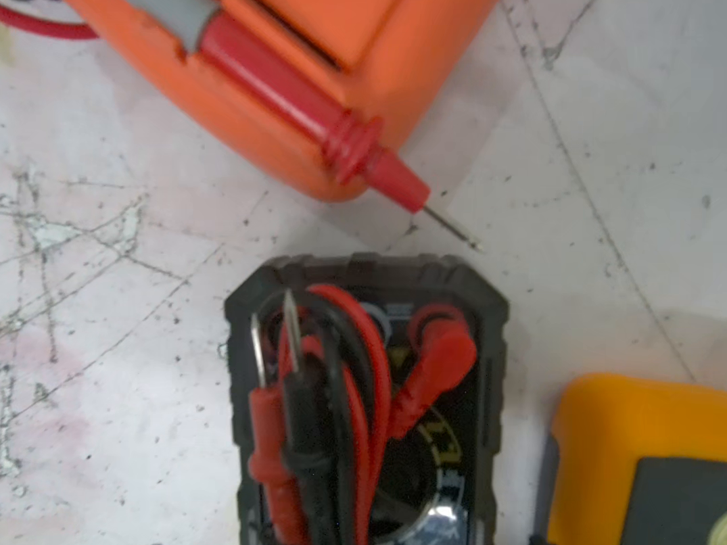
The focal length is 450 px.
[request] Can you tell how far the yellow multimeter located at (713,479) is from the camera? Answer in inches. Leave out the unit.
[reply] 3.9
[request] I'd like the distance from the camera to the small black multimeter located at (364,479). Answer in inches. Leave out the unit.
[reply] 3.3
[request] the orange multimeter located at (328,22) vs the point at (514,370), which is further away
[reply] point at (514,370)
